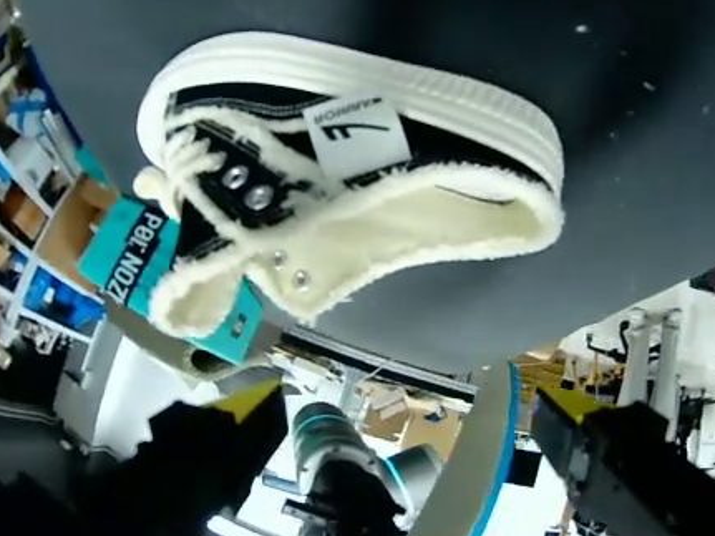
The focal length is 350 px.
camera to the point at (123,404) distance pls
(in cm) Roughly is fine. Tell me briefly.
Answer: Close to 313 cm.
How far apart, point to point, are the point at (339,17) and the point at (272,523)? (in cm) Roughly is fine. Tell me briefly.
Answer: Around 382 cm, point to point.
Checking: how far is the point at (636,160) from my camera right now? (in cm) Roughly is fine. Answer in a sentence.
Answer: I'd estimate 13 cm.
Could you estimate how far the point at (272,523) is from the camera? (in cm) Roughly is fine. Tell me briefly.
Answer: Maybe 272 cm.
